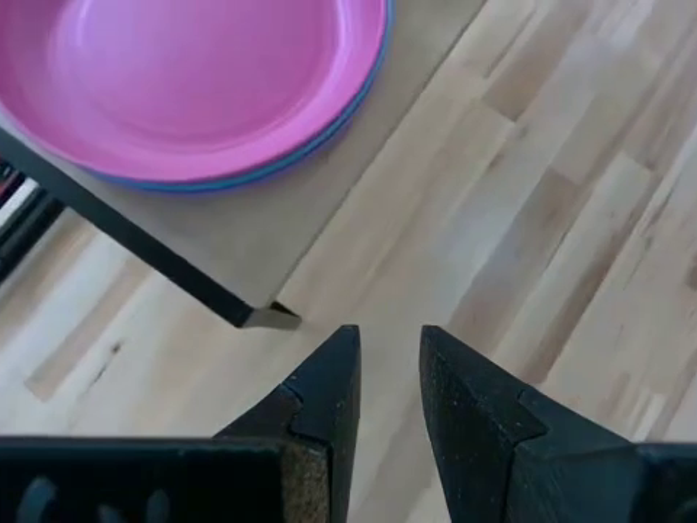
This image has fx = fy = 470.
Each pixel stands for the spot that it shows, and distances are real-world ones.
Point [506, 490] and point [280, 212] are 0.200 metres apart.
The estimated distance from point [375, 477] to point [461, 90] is 0.336 metres.
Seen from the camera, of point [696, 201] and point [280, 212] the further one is point [696, 201].
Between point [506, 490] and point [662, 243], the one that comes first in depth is point [506, 490].
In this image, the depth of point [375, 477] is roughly 0.356 metres.
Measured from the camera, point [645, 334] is 0.378 metres away.
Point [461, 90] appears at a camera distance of 0.425 metres.
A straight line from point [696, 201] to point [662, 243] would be 0.051 metres long.
